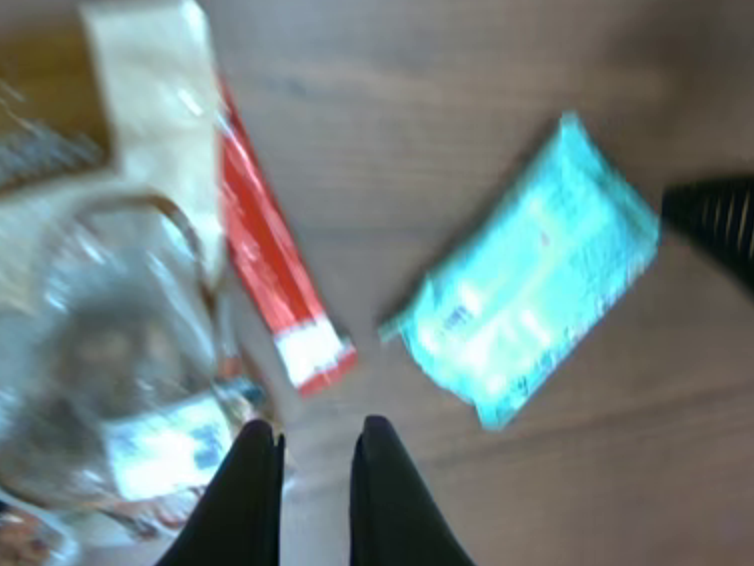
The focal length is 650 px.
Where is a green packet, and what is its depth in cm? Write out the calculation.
Position in the image: (521, 291)
Edge pixels: (439, 382), (617, 176)
Size in the image = sqrt((617 - 439)^2 + (382 - 176)^2) = 272 px
Actual size: about 12.6 cm
Depth = focal length * actual size / size in the image = 650 * 12.6 / 272 = 30.1 cm
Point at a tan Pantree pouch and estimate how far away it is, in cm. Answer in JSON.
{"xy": [11, 159], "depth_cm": 24.1}
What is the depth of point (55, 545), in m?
0.271
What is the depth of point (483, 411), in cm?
31.7
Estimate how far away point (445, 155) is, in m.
0.301
